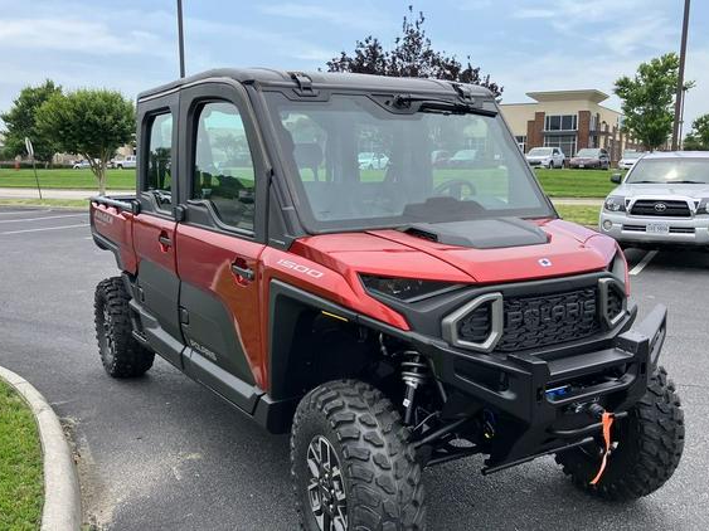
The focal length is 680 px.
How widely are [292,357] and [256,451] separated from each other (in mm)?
1264

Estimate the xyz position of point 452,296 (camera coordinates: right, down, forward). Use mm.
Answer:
(357, 112, 2467)

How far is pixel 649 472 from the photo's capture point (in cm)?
319

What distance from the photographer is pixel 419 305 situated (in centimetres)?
247

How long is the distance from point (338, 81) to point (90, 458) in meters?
2.63

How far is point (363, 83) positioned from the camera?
344 cm

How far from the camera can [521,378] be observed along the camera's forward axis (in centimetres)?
238

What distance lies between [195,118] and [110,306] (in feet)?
6.82

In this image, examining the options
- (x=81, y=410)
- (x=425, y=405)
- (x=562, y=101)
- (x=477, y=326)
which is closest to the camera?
(x=477, y=326)

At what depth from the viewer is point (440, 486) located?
11.9ft

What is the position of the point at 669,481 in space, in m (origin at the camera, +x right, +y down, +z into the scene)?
(1.69, 1.16, 3.67)

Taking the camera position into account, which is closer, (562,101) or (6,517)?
(6,517)

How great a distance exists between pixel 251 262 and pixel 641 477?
2.10m

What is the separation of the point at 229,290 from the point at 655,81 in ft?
134

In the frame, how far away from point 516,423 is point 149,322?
9.11 feet

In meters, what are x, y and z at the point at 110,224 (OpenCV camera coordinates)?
(-1.89, -0.32, 5.20)

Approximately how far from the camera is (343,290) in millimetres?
2572

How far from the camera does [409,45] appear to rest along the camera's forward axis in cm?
1937

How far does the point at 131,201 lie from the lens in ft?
16.0

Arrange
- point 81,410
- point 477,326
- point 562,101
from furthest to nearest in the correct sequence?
1. point 562,101
2. point 81,410
3. point 477,326

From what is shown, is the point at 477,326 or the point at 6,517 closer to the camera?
the point at 477,326

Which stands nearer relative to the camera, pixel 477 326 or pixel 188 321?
pixel 477 326

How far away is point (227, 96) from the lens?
3313mm
